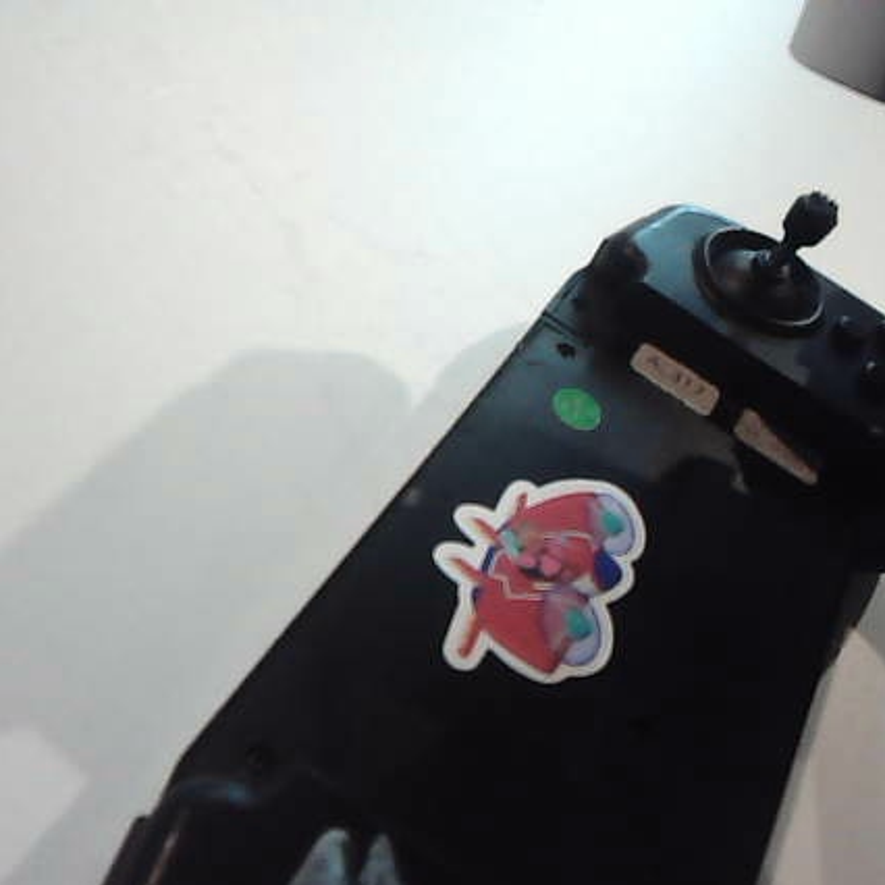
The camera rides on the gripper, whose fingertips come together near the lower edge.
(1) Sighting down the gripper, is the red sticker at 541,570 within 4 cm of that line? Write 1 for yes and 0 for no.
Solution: 1
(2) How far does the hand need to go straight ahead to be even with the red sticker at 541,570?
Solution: 7.1 cm
